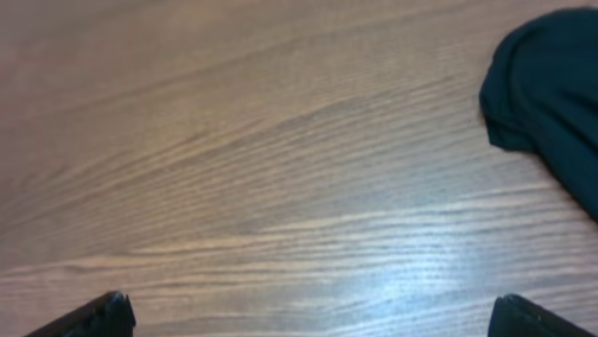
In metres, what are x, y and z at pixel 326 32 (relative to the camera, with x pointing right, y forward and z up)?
(0.032, 0.430, 0.151)

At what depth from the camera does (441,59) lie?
370mm

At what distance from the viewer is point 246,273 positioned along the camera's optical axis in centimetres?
34.2

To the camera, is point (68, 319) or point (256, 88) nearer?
point (68, 319)

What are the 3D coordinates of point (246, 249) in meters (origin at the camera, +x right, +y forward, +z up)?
(-0.048, 0.352, -0.074)

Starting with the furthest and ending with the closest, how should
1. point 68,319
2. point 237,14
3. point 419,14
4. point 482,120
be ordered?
point 237,14
point 419,14
point 482,120
point 68,319

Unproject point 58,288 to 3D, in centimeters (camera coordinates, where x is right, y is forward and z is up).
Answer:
(-24.7, 39.9, -12.4)

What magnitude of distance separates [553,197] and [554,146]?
3.9 centimetres

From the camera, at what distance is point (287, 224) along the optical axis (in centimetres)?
34.9

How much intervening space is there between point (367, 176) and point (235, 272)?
0.480ft

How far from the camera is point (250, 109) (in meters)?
0.418

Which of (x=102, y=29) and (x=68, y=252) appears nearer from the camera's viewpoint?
(x=68, y=252)

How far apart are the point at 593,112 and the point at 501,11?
14.6 centimetres

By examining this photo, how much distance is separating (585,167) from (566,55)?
0.308 feet

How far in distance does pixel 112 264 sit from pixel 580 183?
0.422 m

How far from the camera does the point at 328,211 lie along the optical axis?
1.122 feet

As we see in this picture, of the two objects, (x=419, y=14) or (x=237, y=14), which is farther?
(x=237, y=14)

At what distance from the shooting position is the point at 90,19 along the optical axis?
586 millimetres

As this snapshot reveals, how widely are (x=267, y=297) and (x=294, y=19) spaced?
1.025ft

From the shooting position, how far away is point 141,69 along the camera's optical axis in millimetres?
503

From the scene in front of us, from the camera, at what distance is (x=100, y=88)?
20.17 inches

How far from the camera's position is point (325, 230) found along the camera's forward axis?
336mm

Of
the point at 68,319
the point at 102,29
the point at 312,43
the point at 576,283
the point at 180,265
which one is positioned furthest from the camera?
the point at 102,29
